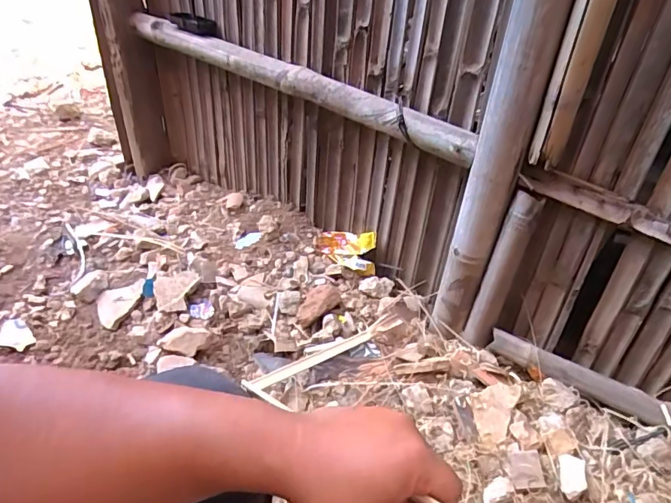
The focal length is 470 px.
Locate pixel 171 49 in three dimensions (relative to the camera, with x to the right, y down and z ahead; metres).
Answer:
(-0.398, -0.492, 1.165)

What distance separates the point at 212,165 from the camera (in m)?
1.39

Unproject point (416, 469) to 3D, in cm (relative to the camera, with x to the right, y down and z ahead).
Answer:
(5.1, 13.6, 29.2)

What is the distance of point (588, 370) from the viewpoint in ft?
2.73

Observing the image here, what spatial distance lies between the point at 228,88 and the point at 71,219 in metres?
0.54

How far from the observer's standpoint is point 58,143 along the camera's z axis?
5.052 ft

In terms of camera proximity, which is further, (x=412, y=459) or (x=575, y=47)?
(x=575, y=47)

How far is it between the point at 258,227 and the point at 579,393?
75.3cm

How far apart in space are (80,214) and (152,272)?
37.1cm

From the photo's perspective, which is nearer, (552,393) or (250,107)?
(552,393)

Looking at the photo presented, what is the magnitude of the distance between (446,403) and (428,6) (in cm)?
68.3

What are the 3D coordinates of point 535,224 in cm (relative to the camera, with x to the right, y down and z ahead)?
(34.0, -4.5, 78.9)

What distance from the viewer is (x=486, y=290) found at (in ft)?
2.83

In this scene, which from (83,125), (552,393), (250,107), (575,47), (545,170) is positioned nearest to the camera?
(575,47)

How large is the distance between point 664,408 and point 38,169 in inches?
64.23

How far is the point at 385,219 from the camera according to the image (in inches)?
39.85

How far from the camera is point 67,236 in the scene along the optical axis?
1.19 metres

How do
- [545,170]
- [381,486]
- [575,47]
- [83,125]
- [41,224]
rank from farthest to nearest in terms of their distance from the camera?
[83,125], [41,224], [545,170], [575,47], [381,486]

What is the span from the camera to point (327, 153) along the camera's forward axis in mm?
1035

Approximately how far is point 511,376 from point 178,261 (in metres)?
0.73

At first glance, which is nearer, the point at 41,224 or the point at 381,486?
the point at 381,486

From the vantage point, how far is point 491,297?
870mm

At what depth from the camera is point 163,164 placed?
1423 mm
